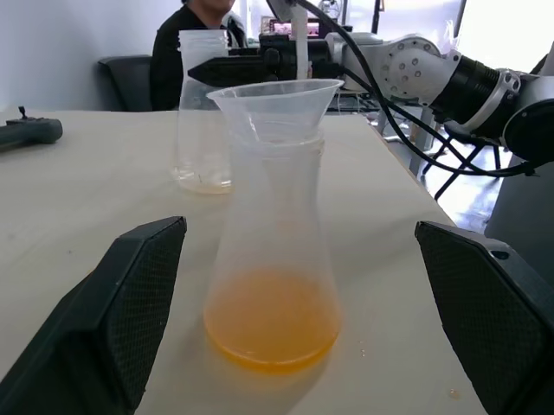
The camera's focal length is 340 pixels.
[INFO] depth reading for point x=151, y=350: 0.07 m
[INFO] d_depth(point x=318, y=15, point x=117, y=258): 0.22 m
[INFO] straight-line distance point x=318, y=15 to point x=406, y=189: 0.21 m
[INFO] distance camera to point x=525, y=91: 0.30 m
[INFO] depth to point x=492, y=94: 0.30 m
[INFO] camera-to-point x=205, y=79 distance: 0.31 m
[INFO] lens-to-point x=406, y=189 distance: 0.40 m
